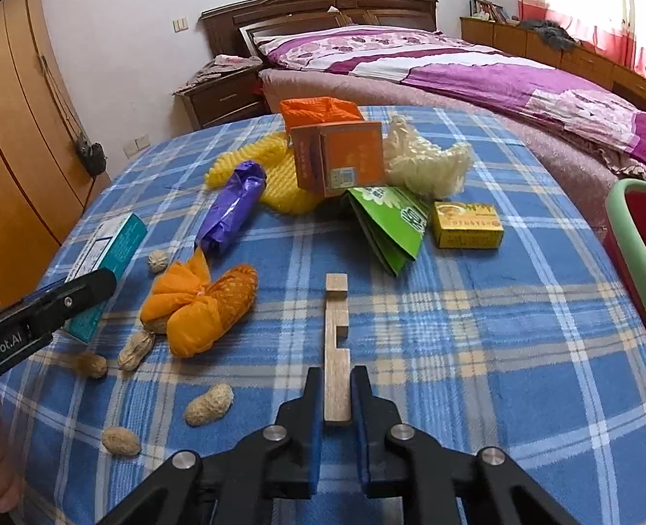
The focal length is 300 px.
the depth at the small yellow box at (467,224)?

6.3 inches

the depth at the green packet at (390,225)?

6.0 inches

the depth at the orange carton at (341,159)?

6.6 inches

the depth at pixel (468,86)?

26.3 inches

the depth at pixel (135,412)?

4.9 inches

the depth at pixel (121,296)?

7.5 inches

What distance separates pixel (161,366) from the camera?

5.6 inches

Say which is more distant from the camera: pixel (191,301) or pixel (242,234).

pixel (242,234)

